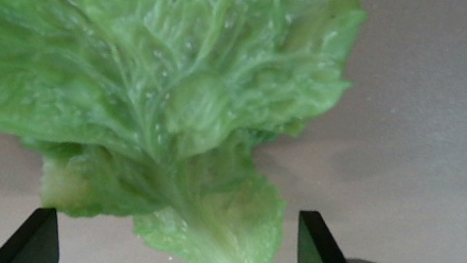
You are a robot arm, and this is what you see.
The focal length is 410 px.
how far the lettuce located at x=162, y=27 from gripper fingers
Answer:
I estimate 9.7 centimeters.
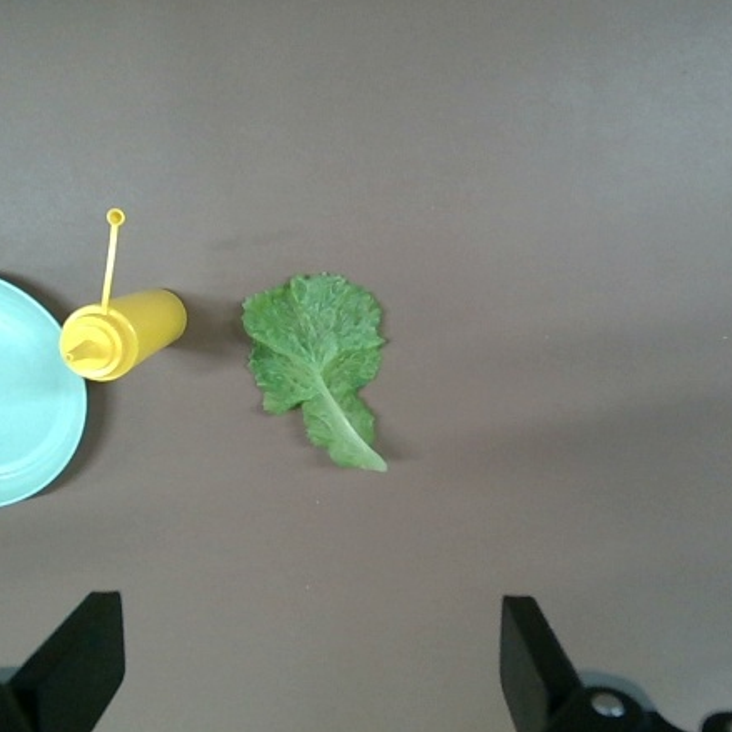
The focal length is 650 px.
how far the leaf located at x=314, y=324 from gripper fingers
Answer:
I estimate 37.4 centimeters.
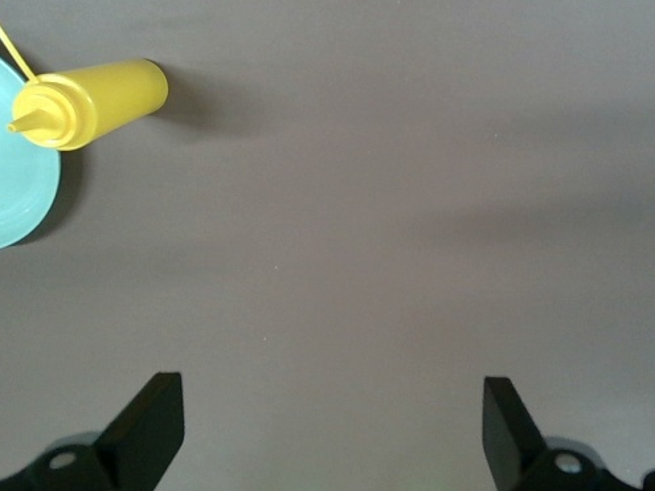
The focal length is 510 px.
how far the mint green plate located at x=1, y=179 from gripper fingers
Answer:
I estimate 44.7 centimeters.
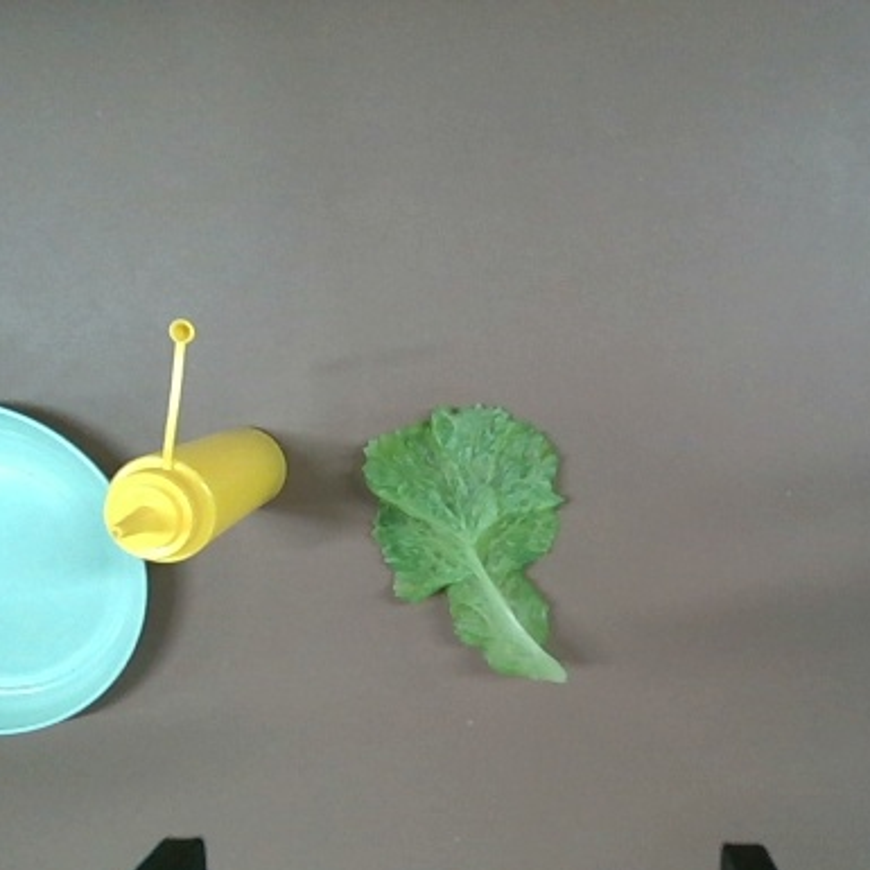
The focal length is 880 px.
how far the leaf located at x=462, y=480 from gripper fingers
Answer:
I estimate 35.7 centimeters.
